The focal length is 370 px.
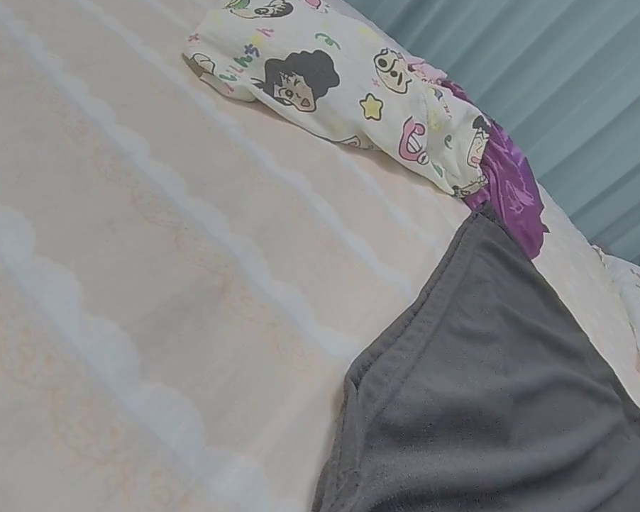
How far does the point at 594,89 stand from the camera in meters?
1.230

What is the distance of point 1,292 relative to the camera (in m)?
0.094

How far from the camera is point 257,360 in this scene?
13.2cm

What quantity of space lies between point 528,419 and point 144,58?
0.348 meters

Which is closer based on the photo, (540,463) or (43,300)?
(43,300)

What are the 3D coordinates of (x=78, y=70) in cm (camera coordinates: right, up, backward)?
(-13.7, 11.5, -18.7)

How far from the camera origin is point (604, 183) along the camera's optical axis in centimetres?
132.7

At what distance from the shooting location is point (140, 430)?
93 mm

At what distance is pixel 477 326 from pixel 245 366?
16.5 centimetres

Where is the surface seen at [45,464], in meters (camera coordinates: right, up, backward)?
(-0.074, -0.051, -0.073)

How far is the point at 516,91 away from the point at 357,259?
61.84 inches

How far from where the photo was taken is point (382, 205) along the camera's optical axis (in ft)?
0.904

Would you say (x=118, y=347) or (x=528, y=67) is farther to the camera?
(x=528, y=67)

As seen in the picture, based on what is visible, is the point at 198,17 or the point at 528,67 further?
the point at 528,67

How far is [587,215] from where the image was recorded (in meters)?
1.407

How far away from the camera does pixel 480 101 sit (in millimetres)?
1484

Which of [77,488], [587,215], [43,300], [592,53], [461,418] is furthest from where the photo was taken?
[587,215]

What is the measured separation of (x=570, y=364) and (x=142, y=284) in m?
0.356

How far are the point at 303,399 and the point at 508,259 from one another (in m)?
0.285

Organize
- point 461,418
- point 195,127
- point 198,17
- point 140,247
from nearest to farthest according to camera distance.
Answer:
1. point 140,247
2. point 461,418
3. point 195,127
4. point 198,17

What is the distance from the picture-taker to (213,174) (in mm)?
190

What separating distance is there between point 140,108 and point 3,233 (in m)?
0.115

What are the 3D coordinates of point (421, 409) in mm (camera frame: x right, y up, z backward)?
(45, -65, -147)
